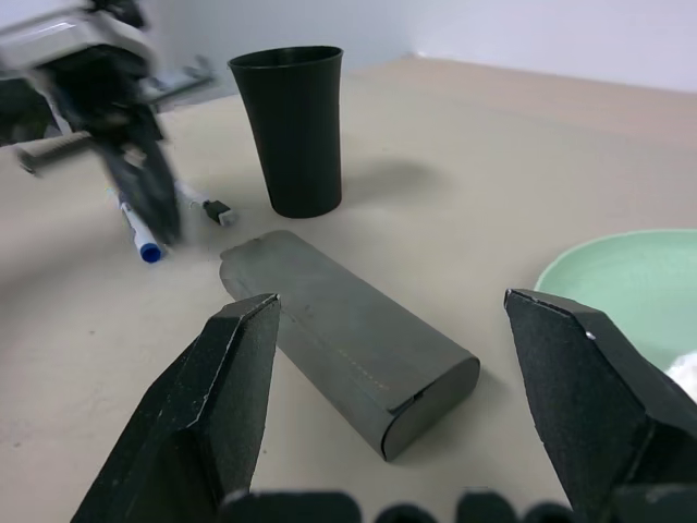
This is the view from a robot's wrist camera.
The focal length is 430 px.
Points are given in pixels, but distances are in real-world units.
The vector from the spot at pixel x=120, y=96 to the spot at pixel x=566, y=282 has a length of 0.251 metres.
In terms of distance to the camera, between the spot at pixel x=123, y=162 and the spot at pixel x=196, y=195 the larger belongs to the spot at pixel x=196, y=195.
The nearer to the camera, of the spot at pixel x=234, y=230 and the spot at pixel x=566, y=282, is the spot at pixel x=566, y=282.
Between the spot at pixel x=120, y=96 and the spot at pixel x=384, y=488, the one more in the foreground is the spot at pixel x=384, y=488.
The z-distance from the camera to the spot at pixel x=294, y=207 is 0.326 metres.
